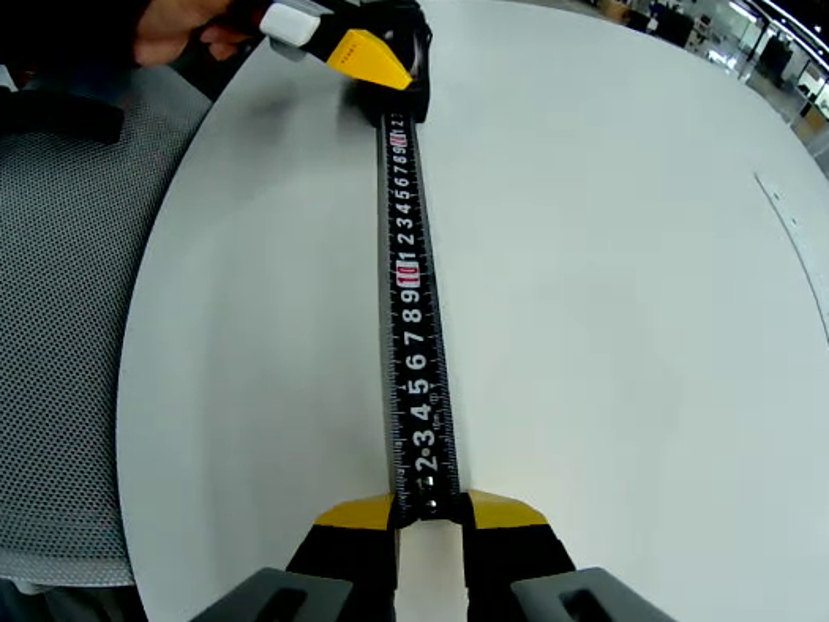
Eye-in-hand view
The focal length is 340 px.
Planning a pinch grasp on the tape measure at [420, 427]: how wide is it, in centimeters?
~2 centimeters
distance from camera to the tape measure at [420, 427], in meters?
~0.12 meters
